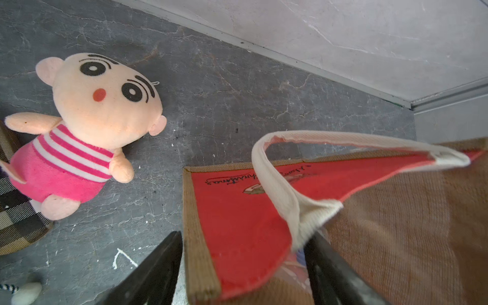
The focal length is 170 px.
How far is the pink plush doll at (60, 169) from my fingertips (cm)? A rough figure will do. 22 cm
